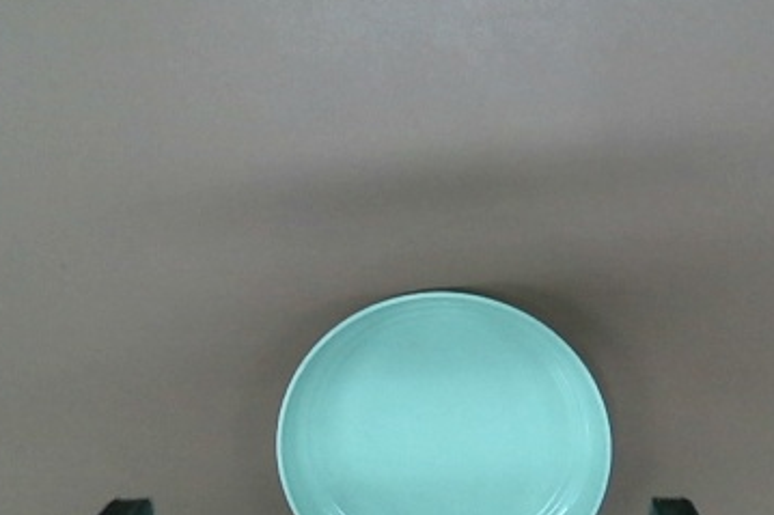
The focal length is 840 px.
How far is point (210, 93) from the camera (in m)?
0.48
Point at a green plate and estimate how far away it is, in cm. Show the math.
Pixel: (443, 423)
Edges: (279, 447), (609, 447)
Size in pixels = 609 − 279 = 330 px
Actual size ≈ 19.6 cm
Distance from the camera = focal length × actual size ÷ size in pixels = 840 × 19.6 ÷ 330 = 49.9 cm
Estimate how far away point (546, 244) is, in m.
0.49
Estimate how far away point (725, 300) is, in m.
0.50
